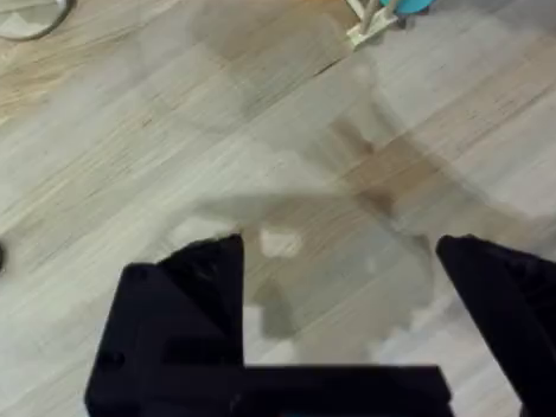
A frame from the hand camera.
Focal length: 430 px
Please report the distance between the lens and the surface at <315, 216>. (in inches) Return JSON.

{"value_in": 15.6}

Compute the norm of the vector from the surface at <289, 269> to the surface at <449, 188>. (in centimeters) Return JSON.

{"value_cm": 16.0}

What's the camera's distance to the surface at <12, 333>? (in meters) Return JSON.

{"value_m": 0.380}

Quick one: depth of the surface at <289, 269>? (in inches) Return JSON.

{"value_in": 15.4}

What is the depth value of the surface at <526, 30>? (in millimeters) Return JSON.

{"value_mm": 414}

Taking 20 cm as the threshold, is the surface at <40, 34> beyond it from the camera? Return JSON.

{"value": true}

